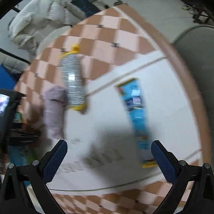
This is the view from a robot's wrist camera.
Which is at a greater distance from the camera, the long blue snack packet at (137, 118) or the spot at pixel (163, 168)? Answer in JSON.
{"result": "long blue snack packet at (137, 118)"}
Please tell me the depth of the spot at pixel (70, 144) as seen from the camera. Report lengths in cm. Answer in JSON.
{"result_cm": 21.8}
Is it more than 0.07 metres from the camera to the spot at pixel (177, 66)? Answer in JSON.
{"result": true}
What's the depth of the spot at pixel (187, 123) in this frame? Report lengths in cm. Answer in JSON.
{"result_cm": 15.1}
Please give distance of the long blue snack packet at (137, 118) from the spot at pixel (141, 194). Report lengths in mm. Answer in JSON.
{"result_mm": 202}
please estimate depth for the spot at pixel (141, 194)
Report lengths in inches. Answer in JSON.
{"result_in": 6.7}
